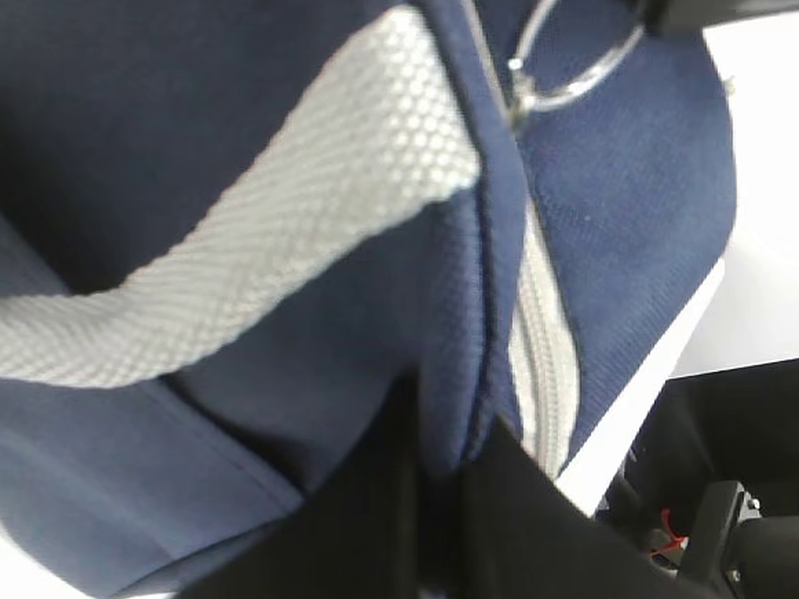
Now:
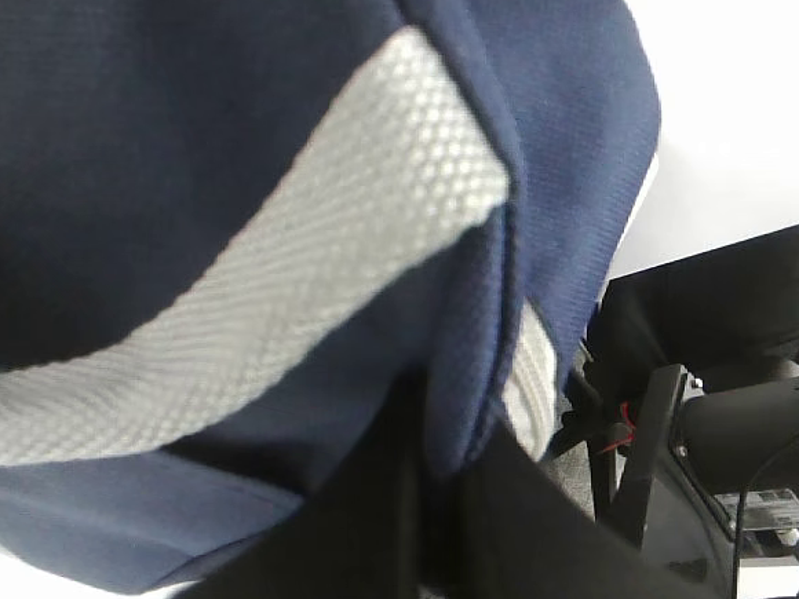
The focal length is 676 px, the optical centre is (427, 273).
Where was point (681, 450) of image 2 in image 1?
[734, 575]
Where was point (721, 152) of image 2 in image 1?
[791, 266]
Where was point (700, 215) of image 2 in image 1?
[765, 327]
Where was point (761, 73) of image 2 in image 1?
out of view
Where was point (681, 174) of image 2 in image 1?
[748, 283]
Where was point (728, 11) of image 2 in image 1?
out of view
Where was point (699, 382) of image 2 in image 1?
[756, 502]
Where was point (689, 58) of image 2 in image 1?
[765, 172]
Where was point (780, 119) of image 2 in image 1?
out of view
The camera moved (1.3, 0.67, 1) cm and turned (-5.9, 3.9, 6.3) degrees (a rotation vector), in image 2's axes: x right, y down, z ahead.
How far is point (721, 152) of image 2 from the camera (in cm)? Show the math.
Match in image 1: (791, 266)
Lens distortion: small
Without the rotation = (791, 266) rotated by (5.9, -3.9, -6.3) degrees = (730, 161)
Parallax in x = 730 - 721 = 9 px, too small to triangulate
Depth by eye: about 67.3 cm
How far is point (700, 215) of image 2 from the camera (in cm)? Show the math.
Match in image 1: (765, 327)
Lens distortion: small
Without the rotation = (765, 327) rotated by (5.9, -3.9, -6.3) degrees = (709, 223)
Parallax in x = 709 - 700 = 9 px, too small to triangulate
Depth by eye: about 72.6 cm
